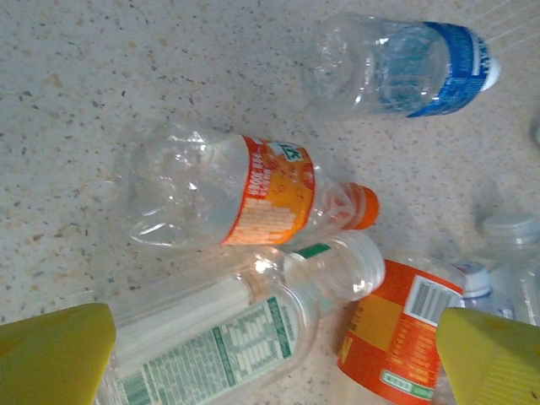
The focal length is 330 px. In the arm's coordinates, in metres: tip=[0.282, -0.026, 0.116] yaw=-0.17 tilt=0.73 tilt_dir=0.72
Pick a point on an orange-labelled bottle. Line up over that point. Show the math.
Orange-labelled bottle: at (253, 199)
Where the gripper would land: (214, 290)
Gap right in the image ≈ 0.018 m
Gap up in the image ≈ 0.040 m
Image right, in the arm's axes = (cos(yaw), sin(yaw)) = (cos(-0.17), sin(-0.17)) = (0.986, -0.169)
Image up, in the arm's axes = (-sin(yaw), cos(yaw)) = (0.169, 0.986)
Move = gap right × image right + gap up × image up = 0.018 × (0.986, -0.169) + 0.040 × (0.169, 0.986) = (0.025, 0.036) m
New position = tip + move = (0.282, -0.026) + (0.025, 0.036) = (0.307, 0.010) m
Distance to move = √(0.025² + 0.036²) = 0.044 m
Already lined up (within 0.02 m)? 0.044 ≥ 0.02, so no
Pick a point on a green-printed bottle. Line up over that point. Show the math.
Green-printed bottle: at (211, 351)
Where the gripper would land: (214, 290)
Gap right in the image ≈ -0.002 m
Gap up in the image ≈ -0.023 m
Image right, in the arm's axes = (cos(yaw), sin(yaw)) = (cos(-0.17), sin(-0.17)) = (0.986, -0.169)
Image up, in the arm's axes = (-sin(yaw), cos(yaw)) = (0.169, 0.986)
Move = gap right × image right + gap up × image up = -0.002 × (0.986, -0.169) + (-0.023) × (0.169, 0.986) = (-0.006, -0.022) m
New position = tip + move = (0.282, -0.026) + (-0.006, -0.022) = (0.276, -0.048) m
Distance to move = √((-0.006)² + (-0.022)²) = 0.023 m
Already lined up (within 0.02 m)? 0.023 ≥ 0.02, so no
